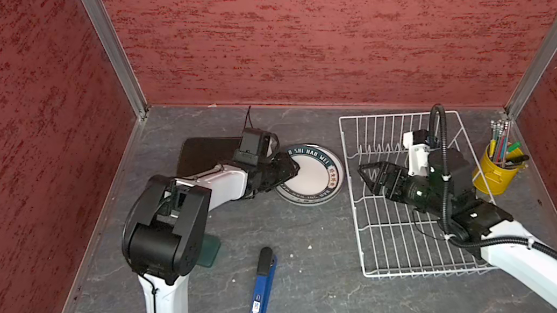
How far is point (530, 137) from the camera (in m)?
1.222
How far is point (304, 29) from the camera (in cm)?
105.3
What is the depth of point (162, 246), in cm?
53.0
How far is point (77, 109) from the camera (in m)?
0.942
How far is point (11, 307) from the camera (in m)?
0.726
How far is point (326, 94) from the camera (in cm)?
124.9
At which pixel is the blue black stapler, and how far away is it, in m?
(268, 260), 0.872 m
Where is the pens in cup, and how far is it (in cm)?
(502, 153), 99.3 cm
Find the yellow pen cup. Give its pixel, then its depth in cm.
(495, 179), 98.7 cm
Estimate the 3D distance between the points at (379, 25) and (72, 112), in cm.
80.0
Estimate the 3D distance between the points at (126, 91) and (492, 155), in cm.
107.1
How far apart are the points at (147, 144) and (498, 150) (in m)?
0.977
